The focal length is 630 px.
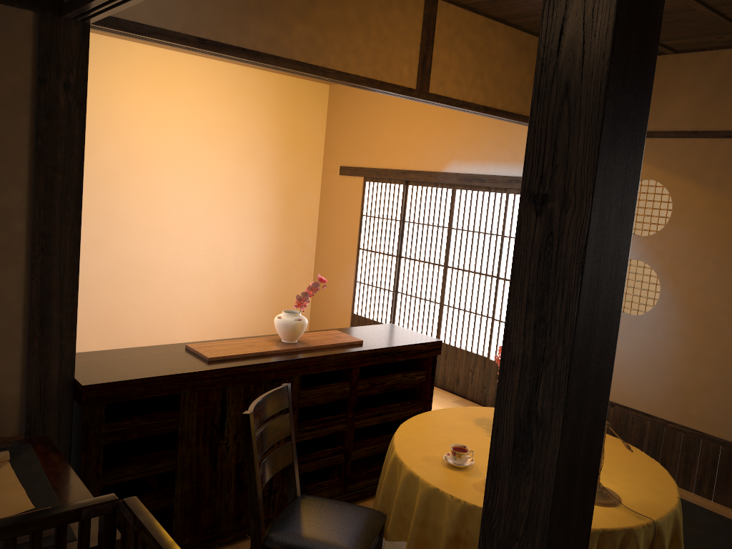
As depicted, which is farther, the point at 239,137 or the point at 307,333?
the point at 239,137

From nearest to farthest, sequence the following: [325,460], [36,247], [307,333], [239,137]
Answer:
[36,247] → [325,460] → [307,333] → [239,137]

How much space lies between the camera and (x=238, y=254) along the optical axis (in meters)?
7.14

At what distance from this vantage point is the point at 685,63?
445cm

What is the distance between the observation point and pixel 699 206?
4376 millimetres

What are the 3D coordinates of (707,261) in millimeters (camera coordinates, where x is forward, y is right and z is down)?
(4337, 2336, 35)

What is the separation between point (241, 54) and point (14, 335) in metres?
1.58

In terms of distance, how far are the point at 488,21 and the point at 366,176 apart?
3.18 meters

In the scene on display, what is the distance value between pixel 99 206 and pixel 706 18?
206 inches

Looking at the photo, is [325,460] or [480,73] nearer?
[325,460]

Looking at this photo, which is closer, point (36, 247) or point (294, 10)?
point (36, 247)

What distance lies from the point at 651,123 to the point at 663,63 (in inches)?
16.8

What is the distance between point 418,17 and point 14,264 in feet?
8.18

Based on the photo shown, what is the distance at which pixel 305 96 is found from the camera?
24.3 ft

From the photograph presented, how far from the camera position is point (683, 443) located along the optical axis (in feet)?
14.6

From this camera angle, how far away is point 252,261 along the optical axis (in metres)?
7.27

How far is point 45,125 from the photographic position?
249 cm

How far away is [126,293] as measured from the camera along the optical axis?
20.9ft

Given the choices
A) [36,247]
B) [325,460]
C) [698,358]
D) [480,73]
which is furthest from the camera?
[698,358]

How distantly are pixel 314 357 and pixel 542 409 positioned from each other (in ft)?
8.71

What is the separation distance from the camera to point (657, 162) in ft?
15.1

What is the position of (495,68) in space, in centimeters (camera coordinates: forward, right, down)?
(415, 85, -123)

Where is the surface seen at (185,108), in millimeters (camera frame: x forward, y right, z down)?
(6499, -1851, -1517)
